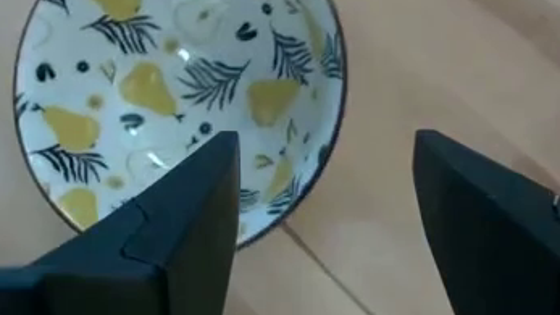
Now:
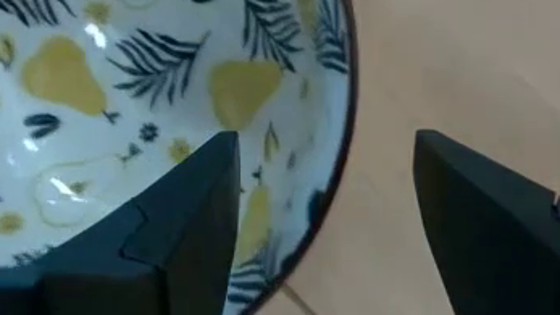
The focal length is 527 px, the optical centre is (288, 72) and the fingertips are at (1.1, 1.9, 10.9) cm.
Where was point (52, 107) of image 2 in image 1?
[139, 109]
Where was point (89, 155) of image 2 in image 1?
[164, 143]
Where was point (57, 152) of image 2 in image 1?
[142, 140]
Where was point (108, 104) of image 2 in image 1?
[177, 108]
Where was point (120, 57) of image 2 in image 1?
[186, 76]
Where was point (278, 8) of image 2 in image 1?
[297, 45]
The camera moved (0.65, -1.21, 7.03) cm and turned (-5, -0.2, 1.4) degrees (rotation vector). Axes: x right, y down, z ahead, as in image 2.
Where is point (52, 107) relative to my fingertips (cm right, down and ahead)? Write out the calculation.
In image 1: (139, 109)
Lens distortion: small
Corrected for the turn = (139, 109) rotated by (5, 0.2, -1.4) degrees = (142, 67)
Disparity in x = 142 - 52 = 90 px
Pixels from centre = 142 - 288 = -146 px
Depth = (focal length * move right - pixels from centre * move ahead) / disparity = (527 * 0.65 - (-146) * 7.03) / 90 = (342.55 - (-1026.38)) / 90 = 1368.93 / 90 = 15.2 cm
Right of the camera = (x - centre x) * depth / focal length = (52 - 288) * 15.2 / 527 = -6.8 cm
Down from the camera = (y - centre y) * depth / focal length = (107 - 72) * 15.2 / 527 = 1.0 cm
From the fingertips = (right, down, depth) - fingertips = (-6.8, 1.0, 15.2) - (1.1, 1.9, 10.9) = (-7.9, -0.9, 4.3) cm
Between the fingers? no
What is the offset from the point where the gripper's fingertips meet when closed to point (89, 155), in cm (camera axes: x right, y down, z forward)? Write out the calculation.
In image 1: (164, 143)
Lens distortion: small
Corrected for the turn = (164, 143) rotated by (5, 0.2, -1.4) degrees = (168, 100)
Disparity in x = 168 - 89 = 79 px
Pixels from centre = 168 - 288 = -120 px
Depth = (focal length * move right - pixels from centre * move ahead) / disparity = (527 * 0.65 - (-120) * 7.03) / 79 = (342.55 - (-843.6)) / 79 = 1186.15 / 79 = 15.0 cm
Right of the camera = (x - centre x) * depth / focal length = (89 - 288) * 15.0 / 527 = -5.7 cm
Down from the camera = (y - centre y) * depth / focal length = (155 - 72) * 15.0 / 527 = 2.4 cm
From the fingertips = (right, down, depth) - fingertips = (-5.7, 2.4, 15.0) - (1.1, 1.9, 10.9) = (-6.8, 0.5, 4.1) cm
Between the fingers? no
